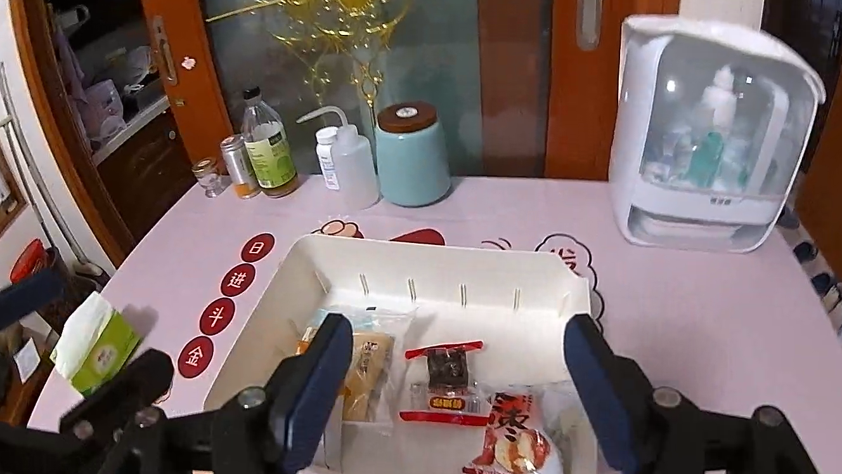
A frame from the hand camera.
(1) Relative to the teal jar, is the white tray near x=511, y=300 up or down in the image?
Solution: Down
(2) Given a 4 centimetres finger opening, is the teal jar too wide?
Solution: Yes
